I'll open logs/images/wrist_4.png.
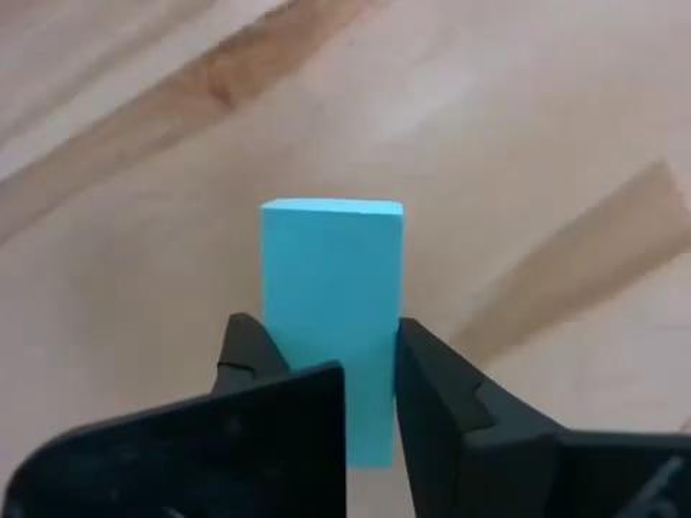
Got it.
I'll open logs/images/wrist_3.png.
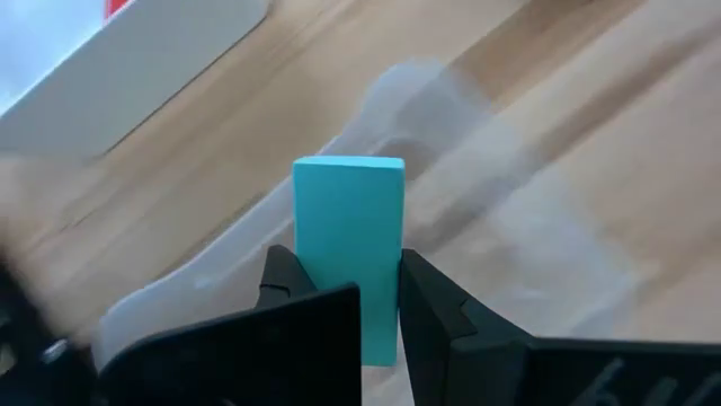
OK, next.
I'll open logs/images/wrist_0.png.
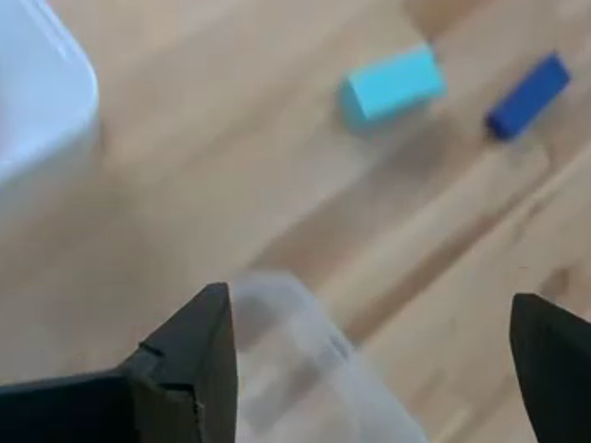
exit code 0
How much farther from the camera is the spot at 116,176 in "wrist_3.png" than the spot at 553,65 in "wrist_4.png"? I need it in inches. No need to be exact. 4
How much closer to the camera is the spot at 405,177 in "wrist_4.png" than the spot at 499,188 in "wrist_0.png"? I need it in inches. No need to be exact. 10
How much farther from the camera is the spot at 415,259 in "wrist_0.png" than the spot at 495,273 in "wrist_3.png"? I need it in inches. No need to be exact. 5
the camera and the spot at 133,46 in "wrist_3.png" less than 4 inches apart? no
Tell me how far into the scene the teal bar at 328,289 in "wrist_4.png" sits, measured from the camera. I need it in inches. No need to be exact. 4
